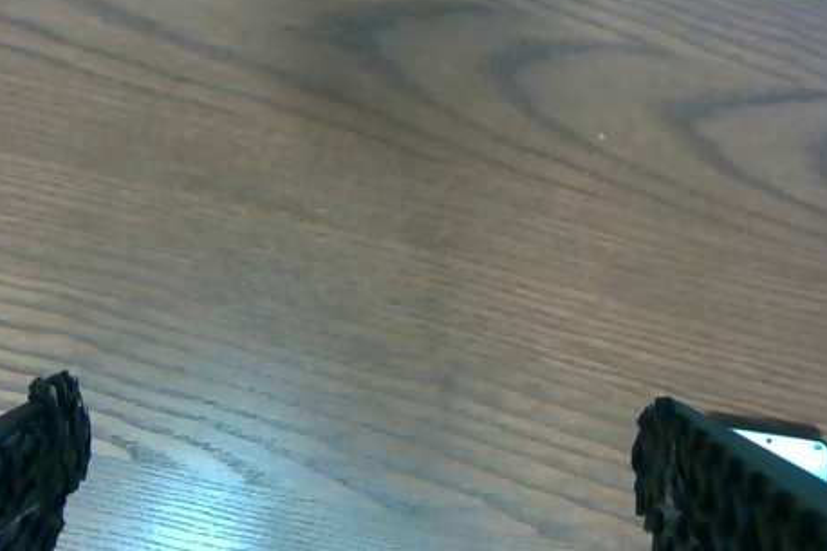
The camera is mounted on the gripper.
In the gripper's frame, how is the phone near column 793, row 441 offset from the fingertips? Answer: 24.1 cm right, 17.8 cm down and 16.8 cm forward
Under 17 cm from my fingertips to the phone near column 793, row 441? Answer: No
